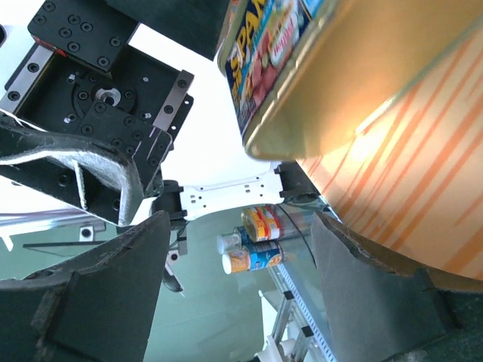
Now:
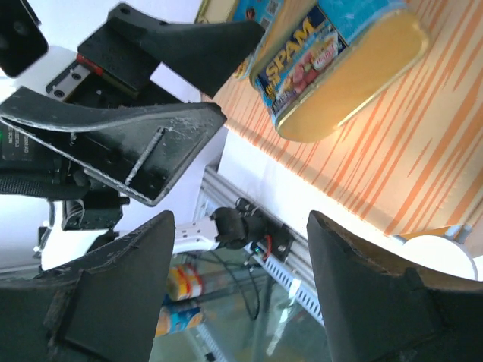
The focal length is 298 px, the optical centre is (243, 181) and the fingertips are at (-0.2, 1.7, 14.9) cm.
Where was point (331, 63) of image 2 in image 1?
[291, 55]
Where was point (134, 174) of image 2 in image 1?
[84, 200]
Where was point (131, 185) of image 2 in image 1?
[90, 209]
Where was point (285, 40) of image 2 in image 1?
[244, 10]
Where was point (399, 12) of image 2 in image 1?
out of view
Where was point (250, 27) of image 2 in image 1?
out of view
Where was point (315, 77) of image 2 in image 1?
[274, 79]
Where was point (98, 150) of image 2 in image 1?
[50, 171]
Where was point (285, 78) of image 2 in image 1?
[246, 77]
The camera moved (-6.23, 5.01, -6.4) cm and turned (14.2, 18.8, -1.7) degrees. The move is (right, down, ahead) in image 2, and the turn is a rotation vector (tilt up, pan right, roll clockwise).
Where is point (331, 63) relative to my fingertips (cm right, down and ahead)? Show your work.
In image 1: (291, 55)
Lens distortion: small
Corrected for the turn = (291, 55) rotated by (-14.2, -18.8, 1.7) degrees = (194, 136)
Disparity in x = 194 − 331 = -137 px
Pixels from centre = 194 − 243 = -49 px
Depth = (focal length × move right − pixels from centre × move ahead) / disparity = (298 × (-6.23) − (-49) × (-6.4)) / (-137) = (-1856.54 − 313.6) / (-137) = -2170.14 / (-137) = 15.8 cm
Right of the camera = (x − centre x) × depth / focal length = (331 − 243) × 15.8 / 298 = 4.7 cm
Down from the camera = (y − centre y) × depth / focal length = (63 − 181) × 15.8 / 298 = -6.3 cm
Offset = (right, down, depth) − fingertips = (4.7, -6.3, 15.8) − (-0.2, 1.7, 14.9) = (4.9, -8.0, 0.9) cm
Is that point where the fingertips would close? no
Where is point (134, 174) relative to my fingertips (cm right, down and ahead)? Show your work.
In image 1: (84, 200)
Lens distortion: small
Corrected for the turn = (84, 200) rotated by (-14.2, -18.8, 1.7) degrees = (-93, 287)
Disparity in x = -93 − 134 = -227 px
Pixels from centre = -93 − 243 = -336 px
Depth = (focal length × move right − pixels from centre × move ahead) / disparity = (298 × (-6.23) − (-336) × (-6.4)) / (-227) = (-1856.54 − 2150.4) / (-227) = -4006.94 / (-227) = 17.7 cm
Right of the camera = (x − centre x) × depth / focal length = (134 − 243) × 17.7 / 298 = -6.5 cm
Down from the camera = (y − centre y) × depth / focal length = (174 − 181) × 17.7 / 298 = -0.4 cm
Offset = (right, down, depth) − fingertips = (-6.5, -0.4, 17.7) − (-0.2, 1.7, 14.9) = (-6.3, -2.1, 2.8) cm
Is that point where the fingertips would close? no
